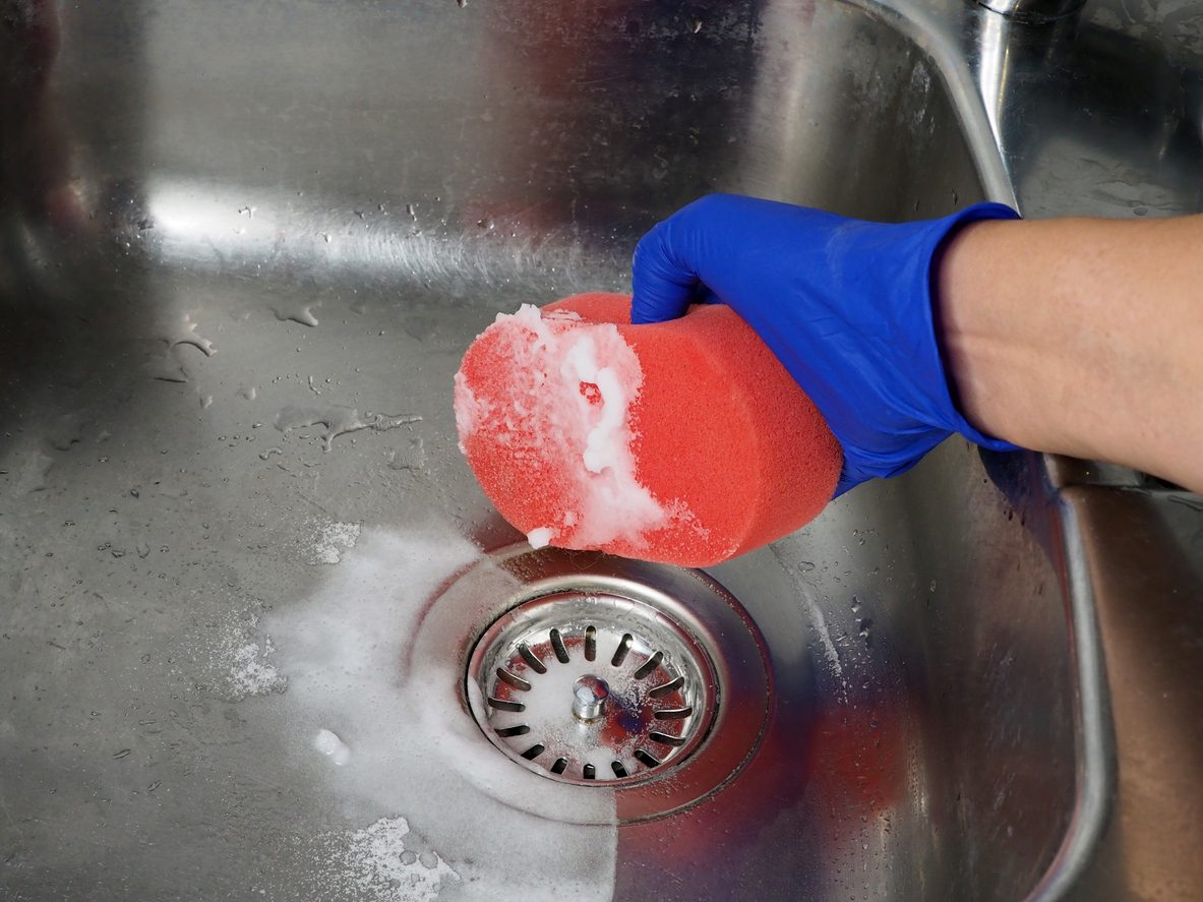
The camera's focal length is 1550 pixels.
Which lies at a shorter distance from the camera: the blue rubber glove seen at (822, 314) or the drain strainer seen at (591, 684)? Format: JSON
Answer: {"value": "blue rubber glove"}
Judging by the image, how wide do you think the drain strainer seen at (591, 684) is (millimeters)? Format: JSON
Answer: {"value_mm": 137}
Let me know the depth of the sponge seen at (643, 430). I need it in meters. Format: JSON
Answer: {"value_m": 0.524}
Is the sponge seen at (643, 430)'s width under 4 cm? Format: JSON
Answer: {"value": false}
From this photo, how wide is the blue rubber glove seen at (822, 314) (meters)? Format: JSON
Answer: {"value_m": 0.081}
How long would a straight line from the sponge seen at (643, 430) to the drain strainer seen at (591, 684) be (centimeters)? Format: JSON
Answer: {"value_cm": 11.2}
